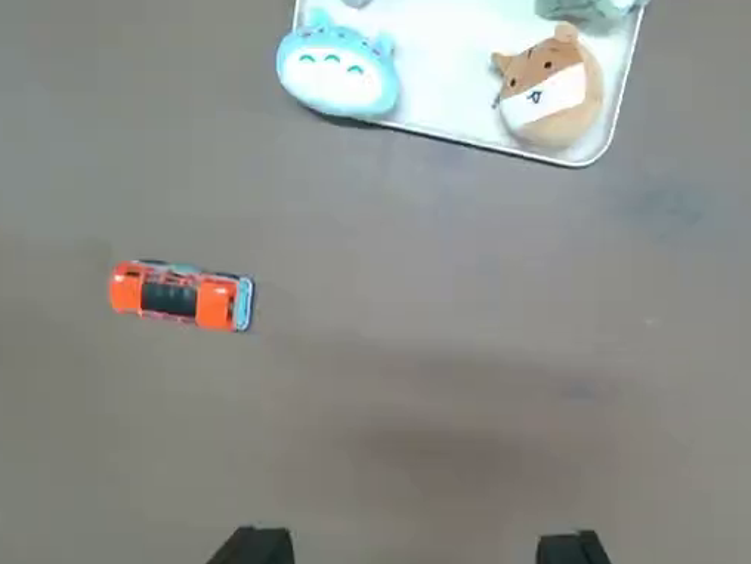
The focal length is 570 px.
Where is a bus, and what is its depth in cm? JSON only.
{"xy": [181, 293], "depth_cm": 50.9}
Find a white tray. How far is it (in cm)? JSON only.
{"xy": [467, 105], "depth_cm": 53.4}
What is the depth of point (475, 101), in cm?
53.4
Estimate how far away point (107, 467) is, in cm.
60.0
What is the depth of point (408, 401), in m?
0.590
